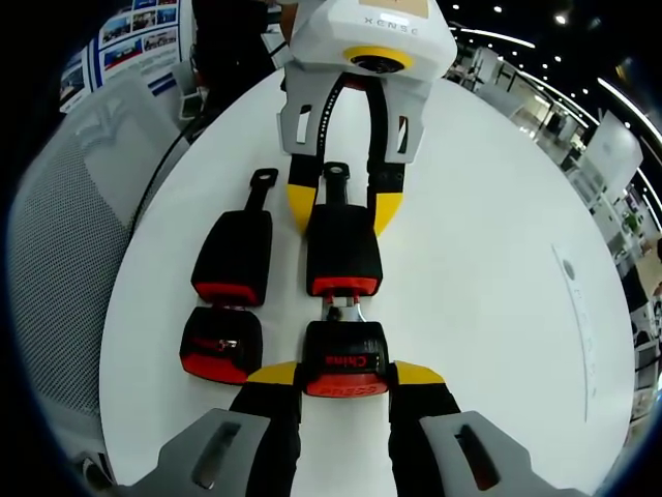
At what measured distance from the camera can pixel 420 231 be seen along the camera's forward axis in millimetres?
205

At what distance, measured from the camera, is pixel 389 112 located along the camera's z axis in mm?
121

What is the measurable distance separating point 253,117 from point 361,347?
1.302 ft

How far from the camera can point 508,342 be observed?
0.150m

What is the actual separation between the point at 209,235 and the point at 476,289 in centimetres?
23.5

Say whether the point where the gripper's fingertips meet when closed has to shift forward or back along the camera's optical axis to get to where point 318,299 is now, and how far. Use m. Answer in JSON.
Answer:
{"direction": "forward", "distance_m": 0.035}

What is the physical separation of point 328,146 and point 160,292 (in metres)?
0.260

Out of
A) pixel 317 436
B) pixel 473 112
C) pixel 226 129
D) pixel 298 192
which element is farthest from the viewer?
pixel 473 112

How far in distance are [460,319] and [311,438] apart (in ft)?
0.485

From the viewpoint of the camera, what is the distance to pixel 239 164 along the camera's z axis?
0.779 feet

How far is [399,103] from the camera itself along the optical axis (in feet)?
0.382

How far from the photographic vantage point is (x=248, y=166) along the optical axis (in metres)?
0.236

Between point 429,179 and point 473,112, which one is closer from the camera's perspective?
point 429,179

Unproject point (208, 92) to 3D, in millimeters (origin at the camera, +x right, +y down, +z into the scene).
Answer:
(-991, -1247, 1097)

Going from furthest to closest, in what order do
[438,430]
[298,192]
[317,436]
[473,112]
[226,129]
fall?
[473,112] → [226,129] → [298,192] → [317,436] → [438,430]

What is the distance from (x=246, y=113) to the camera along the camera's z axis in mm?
327

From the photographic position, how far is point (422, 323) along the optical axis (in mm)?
157

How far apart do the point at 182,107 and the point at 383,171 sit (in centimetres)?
212.4

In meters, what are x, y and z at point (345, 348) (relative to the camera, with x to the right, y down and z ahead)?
(0.004, 0.051, 0.115)

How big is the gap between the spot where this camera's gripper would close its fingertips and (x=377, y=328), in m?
0.026

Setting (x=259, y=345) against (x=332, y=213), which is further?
(x=332, y=213)

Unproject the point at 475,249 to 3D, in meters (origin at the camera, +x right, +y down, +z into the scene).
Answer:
(0.146, -0.008, 0.203)

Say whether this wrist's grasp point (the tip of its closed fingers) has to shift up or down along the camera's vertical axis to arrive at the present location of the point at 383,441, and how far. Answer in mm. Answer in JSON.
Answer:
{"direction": "down", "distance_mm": 64}

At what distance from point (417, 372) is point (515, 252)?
8.99 inches

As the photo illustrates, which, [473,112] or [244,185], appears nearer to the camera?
[244,185]

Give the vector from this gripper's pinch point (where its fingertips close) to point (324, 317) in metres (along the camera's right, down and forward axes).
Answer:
(-0.014, -0.019, 0.025)

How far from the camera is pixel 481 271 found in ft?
0.616
